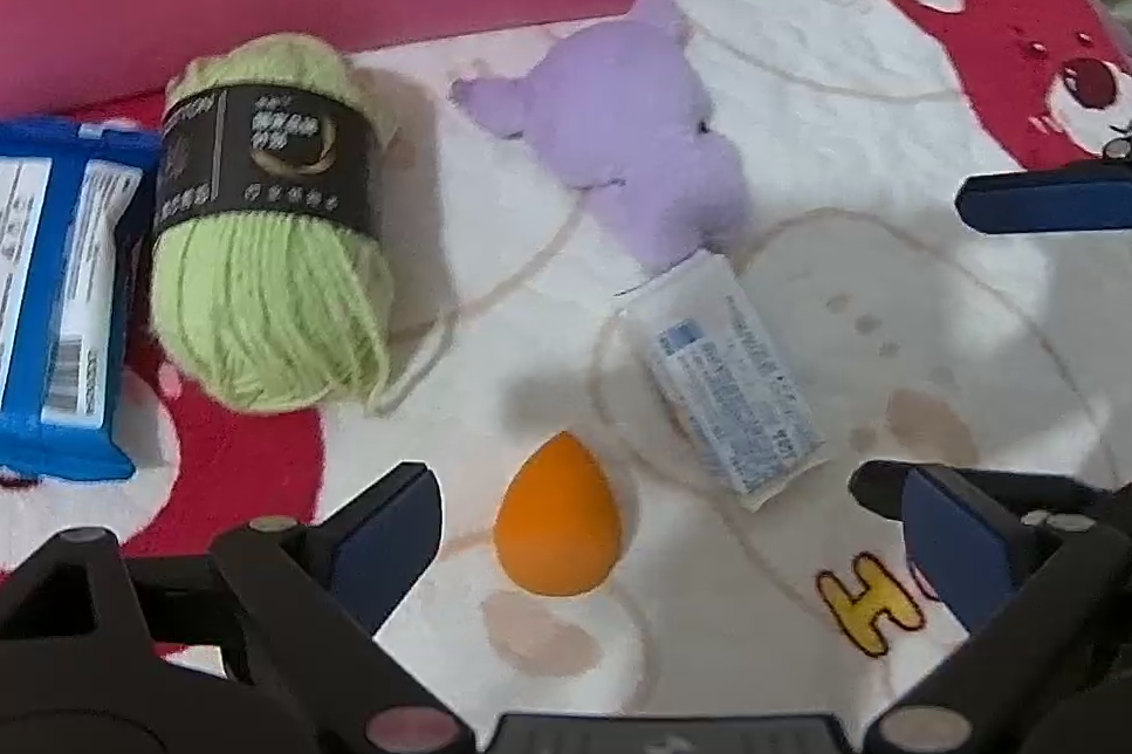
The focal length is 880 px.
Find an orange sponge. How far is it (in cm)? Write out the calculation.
Pixel: (555, 529)
Opposite edges: (508, 485), (617, 563)
Span in the image = sqrt((617 - 508)^2 + (563 - 485)^2) = 134 px
Actual span ≈ 4.3 cm
Distance from the camera = focal length * actual span / span in the image = 880 * 4.3 / 134 = 28.2 cm
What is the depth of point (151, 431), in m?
0.249
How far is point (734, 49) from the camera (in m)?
0.394
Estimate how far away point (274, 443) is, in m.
0.265
